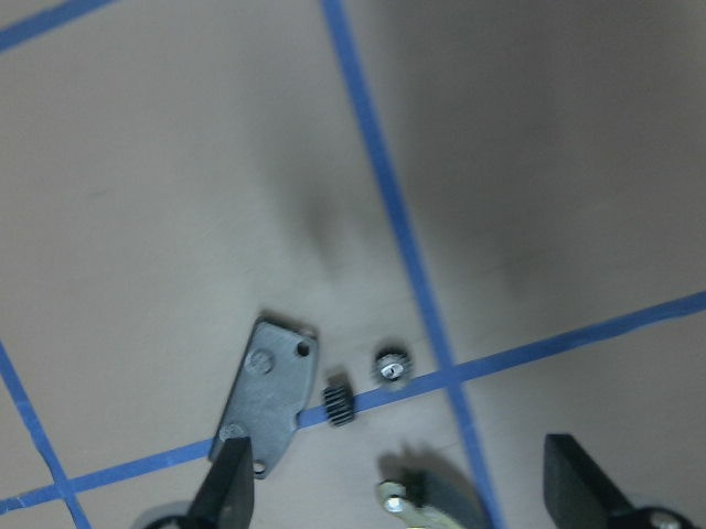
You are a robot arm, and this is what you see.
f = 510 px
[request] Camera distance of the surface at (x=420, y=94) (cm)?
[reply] 24.9
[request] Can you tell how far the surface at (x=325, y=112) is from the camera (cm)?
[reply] 25.4
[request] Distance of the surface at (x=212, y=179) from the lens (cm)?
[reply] 26.4
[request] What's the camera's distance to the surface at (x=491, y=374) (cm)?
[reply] 27.6
